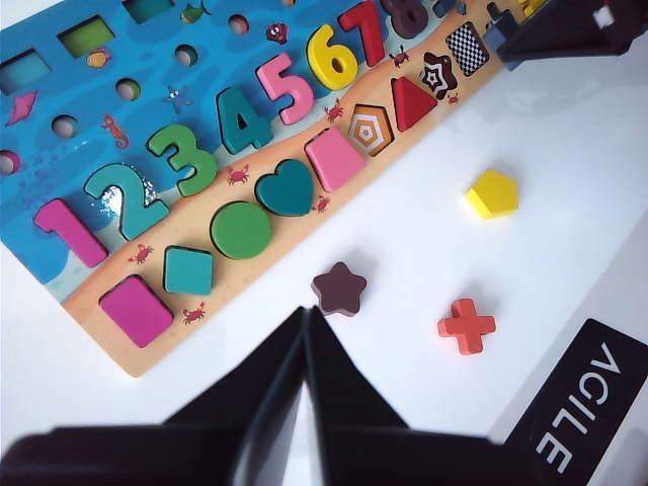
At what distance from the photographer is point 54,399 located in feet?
0.756

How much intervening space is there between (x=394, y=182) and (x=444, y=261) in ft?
0.209

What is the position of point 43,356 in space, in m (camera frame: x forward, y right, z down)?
(0.235, -0.148, 0.057)

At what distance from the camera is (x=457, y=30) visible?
347 mm

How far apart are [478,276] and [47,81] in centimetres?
27.2

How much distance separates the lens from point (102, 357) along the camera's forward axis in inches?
9.48

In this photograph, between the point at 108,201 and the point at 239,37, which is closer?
the point at 108,201

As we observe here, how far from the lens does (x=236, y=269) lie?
0.874 ft

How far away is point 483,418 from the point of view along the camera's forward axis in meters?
0.275

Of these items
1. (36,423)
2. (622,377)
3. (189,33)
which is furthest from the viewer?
(622,377)

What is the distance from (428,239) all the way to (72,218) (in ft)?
0.685

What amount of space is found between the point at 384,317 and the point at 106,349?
0.155 meters

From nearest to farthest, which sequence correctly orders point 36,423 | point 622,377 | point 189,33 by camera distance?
point 36,423
point 189,33
point 622,377

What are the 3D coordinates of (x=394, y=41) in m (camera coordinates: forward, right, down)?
(0.320, 0.043, -0.141)

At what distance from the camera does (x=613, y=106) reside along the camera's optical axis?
1.279ft

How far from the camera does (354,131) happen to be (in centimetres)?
30.8

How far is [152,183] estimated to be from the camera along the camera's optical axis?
247 millimetres

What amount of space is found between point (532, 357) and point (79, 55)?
0.314 metres

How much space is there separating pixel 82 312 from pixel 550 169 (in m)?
0.327

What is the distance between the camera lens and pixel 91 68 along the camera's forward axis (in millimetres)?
239

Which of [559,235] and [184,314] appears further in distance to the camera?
[559,235]

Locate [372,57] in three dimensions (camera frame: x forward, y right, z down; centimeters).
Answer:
(30.6, 2.6, -12.4)

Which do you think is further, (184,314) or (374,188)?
(374,188)
